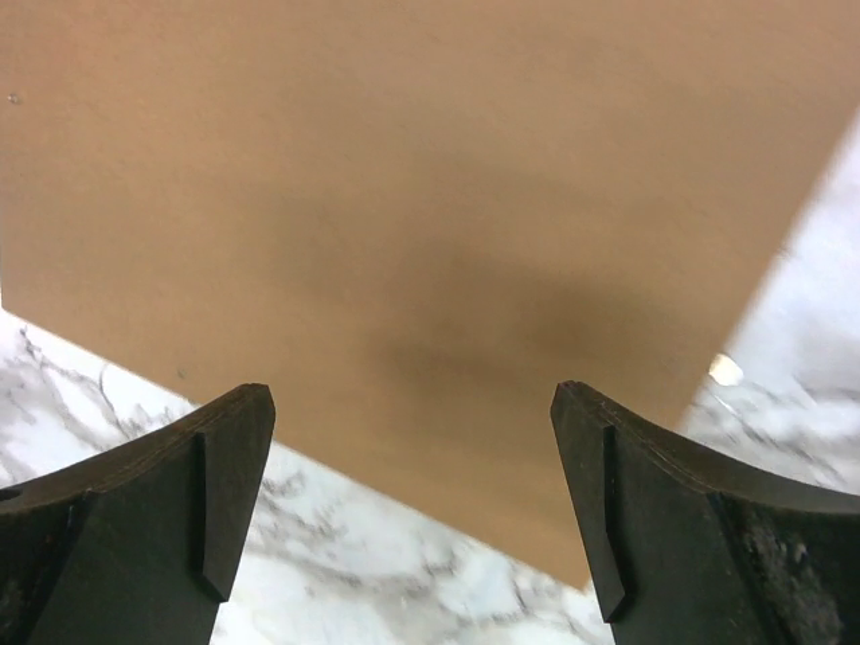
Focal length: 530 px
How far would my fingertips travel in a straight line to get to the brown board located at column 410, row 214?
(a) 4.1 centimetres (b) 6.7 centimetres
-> b
